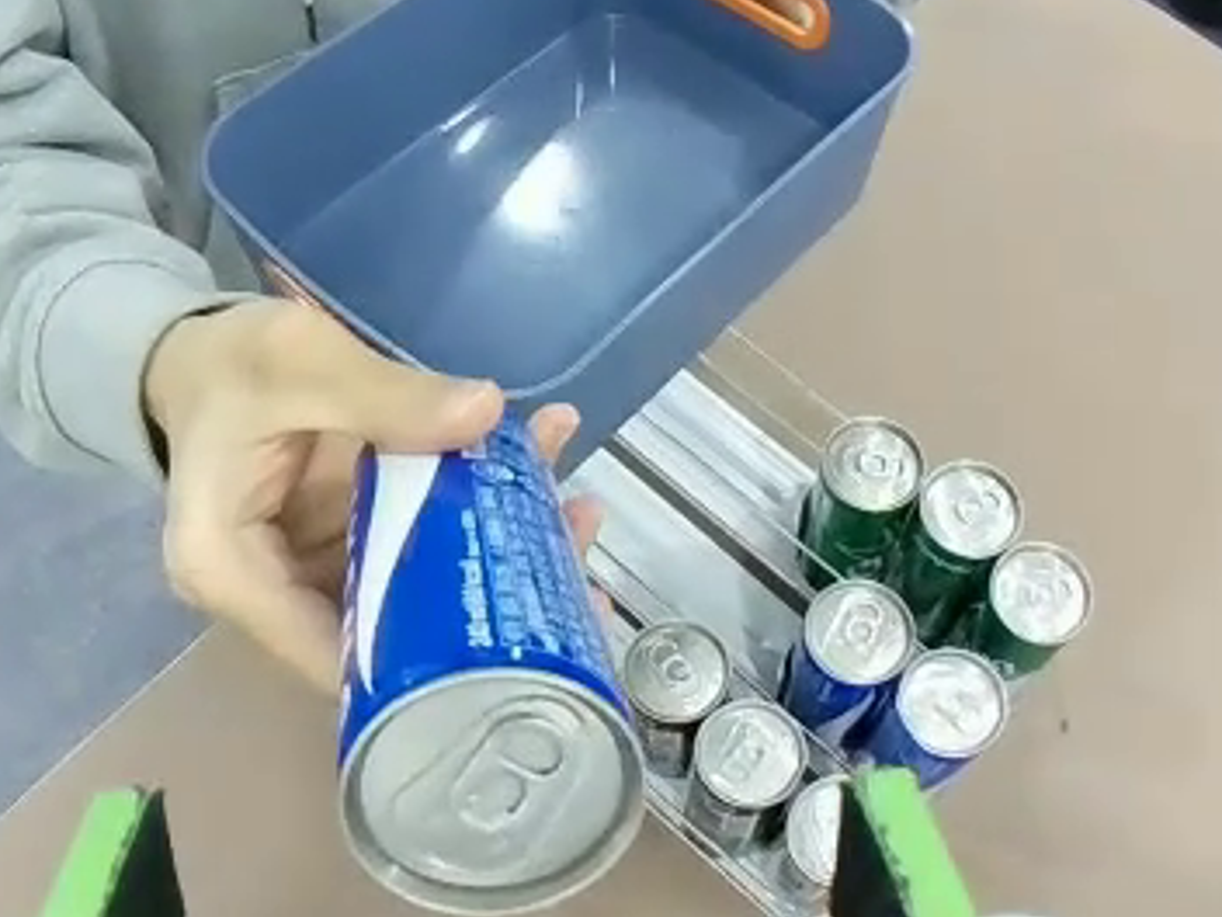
What does the blue-white can seen at [484, 675] measure across? Roughly is fine.
=> About 0.05 metres
I'd like the distance from the camera to the blue-white can seen at [484, 675]. Roughly is fine.
=> About 0.21 metres
